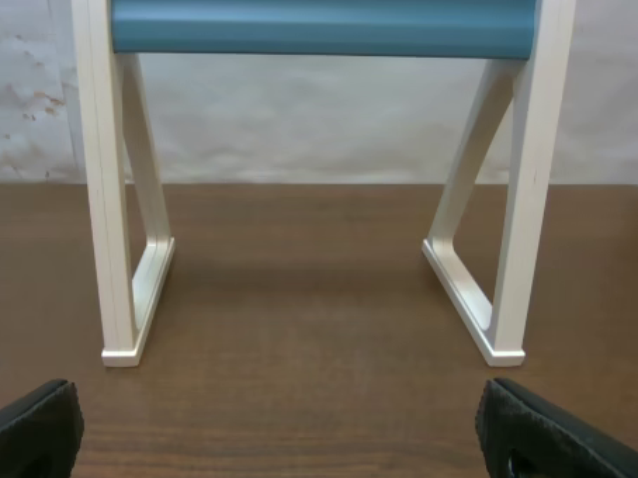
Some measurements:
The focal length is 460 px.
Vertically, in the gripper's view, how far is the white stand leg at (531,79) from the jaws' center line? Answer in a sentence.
In gripper coordinates, the vertical delta from the gripper's pointing axis to the white stand leg at (531,79) is 30 mm up.

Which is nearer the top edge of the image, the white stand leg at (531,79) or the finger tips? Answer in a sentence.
The white stand leg at (531,79) is closer to the top edge than the finger tips.

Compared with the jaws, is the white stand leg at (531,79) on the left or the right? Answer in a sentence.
To bring the tool in line with the white stand leg at (531,79), nudge it right.

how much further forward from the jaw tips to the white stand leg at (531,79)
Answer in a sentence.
The forward offset of the white stand leg at (531,79) from the gripper's fingertips along the approach axis is 220 mm.

